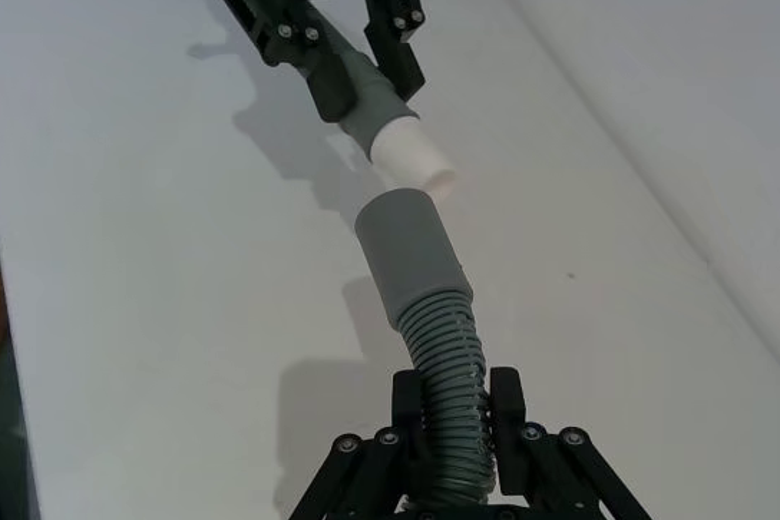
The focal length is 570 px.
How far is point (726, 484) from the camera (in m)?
0.343
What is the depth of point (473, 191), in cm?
40.2
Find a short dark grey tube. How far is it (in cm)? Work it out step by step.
Location: (400, 232)
Edges: (371, 270), (447, 238)
Span in pixels = √((447 - 371)² + (270 - 238)²) = 82 px
Actual span ≈ 2.6 cm
Distance = focal length · actual span / span in pixels = 570 · 2.6 / 82 = 18.1 cm
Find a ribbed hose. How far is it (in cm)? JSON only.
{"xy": [436, 325], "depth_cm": 16.8}
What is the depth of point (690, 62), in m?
0.458
